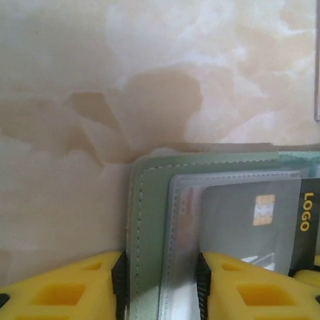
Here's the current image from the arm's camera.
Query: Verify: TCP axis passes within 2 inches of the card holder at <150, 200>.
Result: yes
